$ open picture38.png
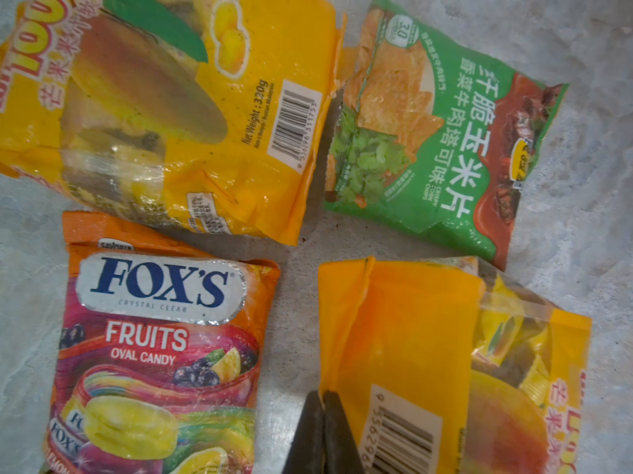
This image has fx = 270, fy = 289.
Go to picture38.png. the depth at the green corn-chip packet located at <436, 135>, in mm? 163 mm
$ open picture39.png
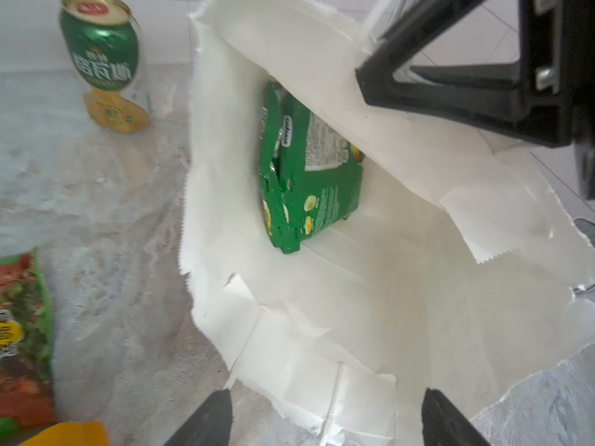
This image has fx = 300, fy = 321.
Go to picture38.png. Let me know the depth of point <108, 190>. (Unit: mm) 135 mm
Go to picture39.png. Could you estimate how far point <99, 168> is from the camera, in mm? 348 mm
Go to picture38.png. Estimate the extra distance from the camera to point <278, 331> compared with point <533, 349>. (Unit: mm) 74 mm
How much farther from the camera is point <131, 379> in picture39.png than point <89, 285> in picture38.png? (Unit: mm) 93 mm
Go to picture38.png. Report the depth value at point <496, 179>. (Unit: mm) 163 mm
